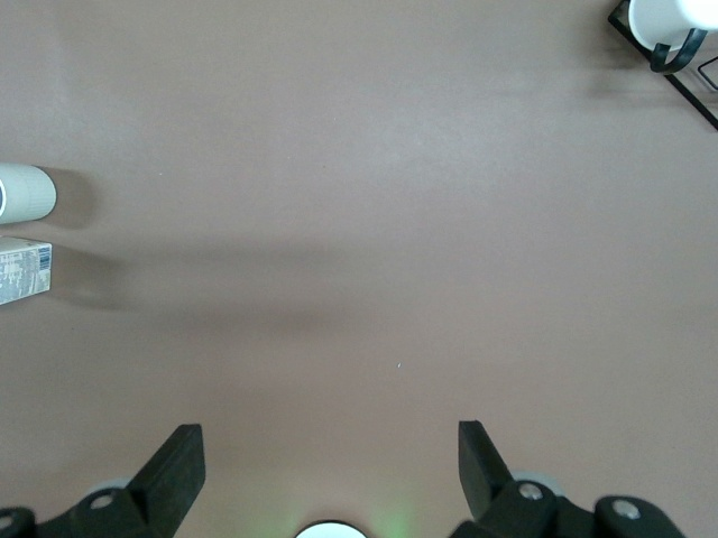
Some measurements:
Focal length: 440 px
i need the depth for pixel 79,165 -> 61.1 centimeters
I'd like the distance from the camera to pixel 608,202. -> 60.6 centimeters
Distance of pixel 580,521 from the lens? -> 10.0 centimeters
